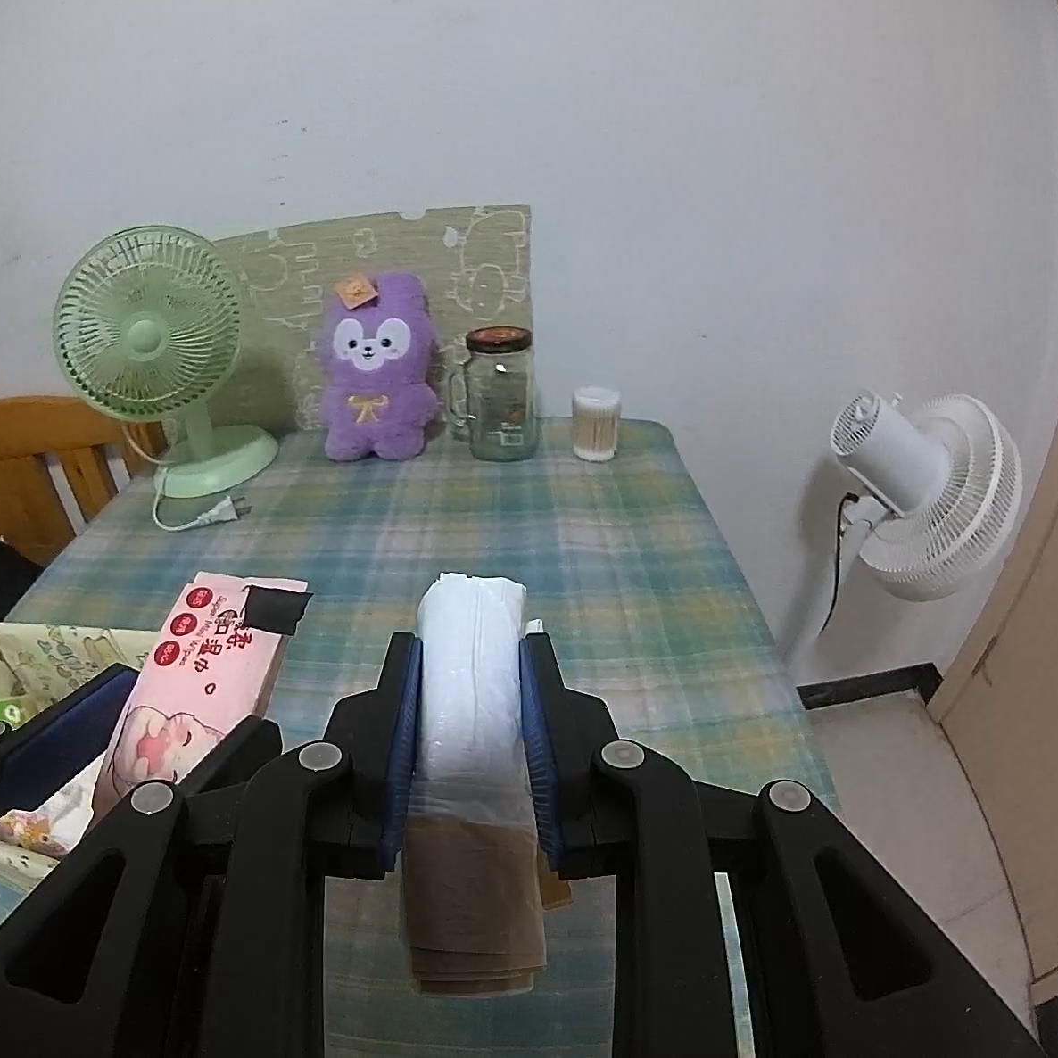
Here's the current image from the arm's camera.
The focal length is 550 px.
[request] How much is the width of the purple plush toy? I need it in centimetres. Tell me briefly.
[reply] Around 12.4 centimeters across.
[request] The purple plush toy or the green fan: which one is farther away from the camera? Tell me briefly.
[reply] The farther one is the purple plush toy.
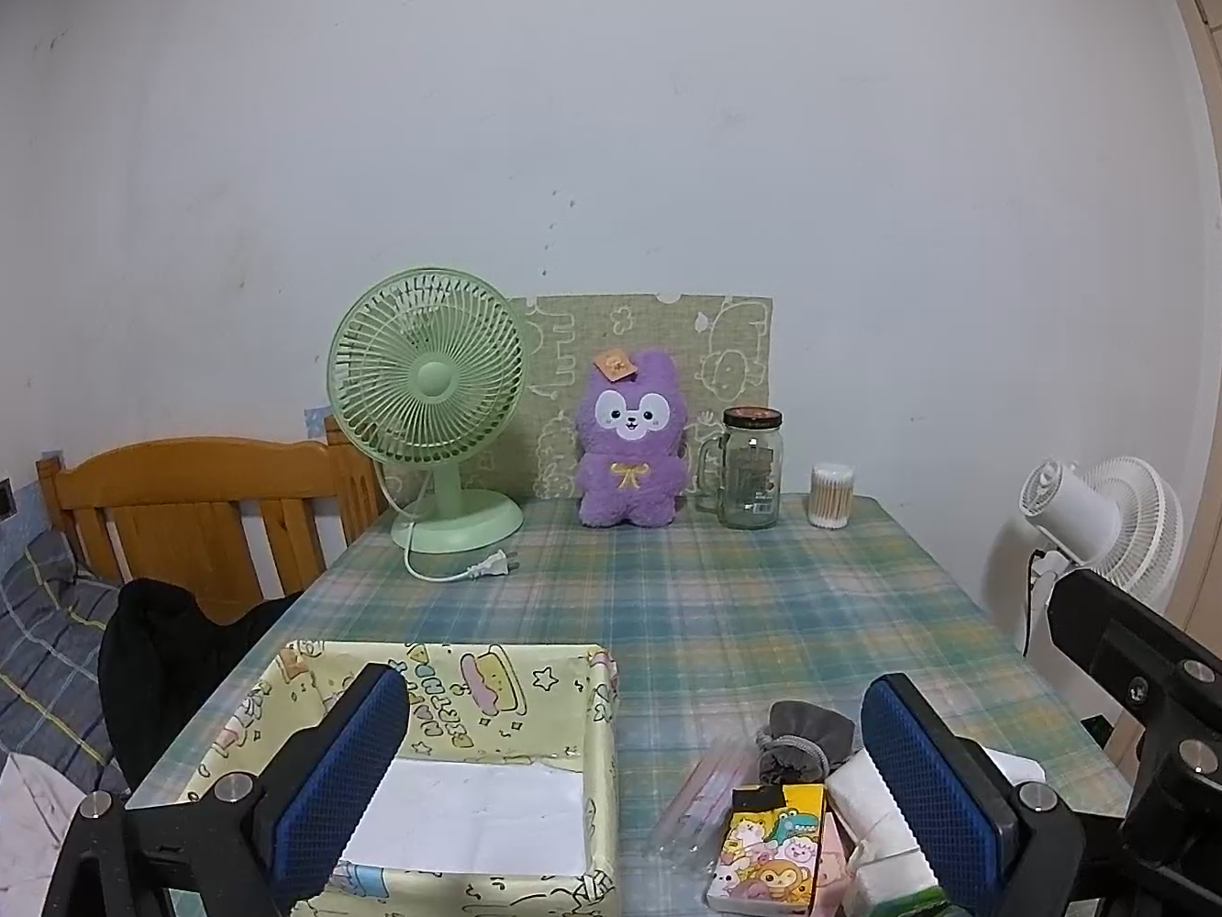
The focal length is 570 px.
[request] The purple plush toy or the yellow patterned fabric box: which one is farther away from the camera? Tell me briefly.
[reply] The farther one is the purple plush toy.
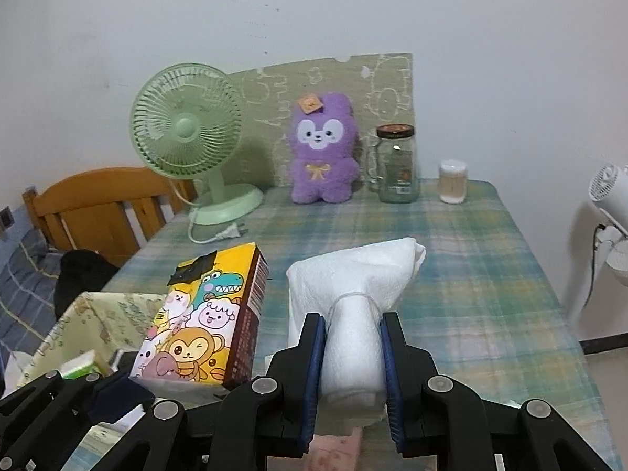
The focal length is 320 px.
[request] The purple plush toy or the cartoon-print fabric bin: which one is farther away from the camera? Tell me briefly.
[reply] The farther one is the purple plush toy.
